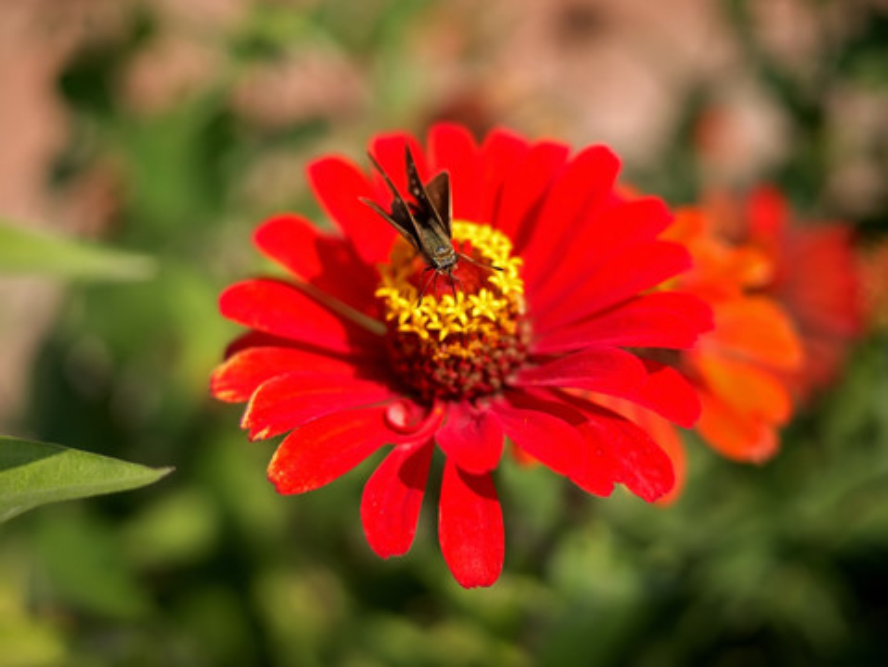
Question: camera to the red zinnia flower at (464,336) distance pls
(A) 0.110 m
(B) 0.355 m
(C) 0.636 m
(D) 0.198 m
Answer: D

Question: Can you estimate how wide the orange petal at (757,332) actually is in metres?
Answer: 0.009 m

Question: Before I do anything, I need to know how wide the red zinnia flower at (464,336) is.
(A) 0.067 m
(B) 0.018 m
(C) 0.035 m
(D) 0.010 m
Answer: A

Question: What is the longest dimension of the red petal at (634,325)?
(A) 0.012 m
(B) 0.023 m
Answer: B

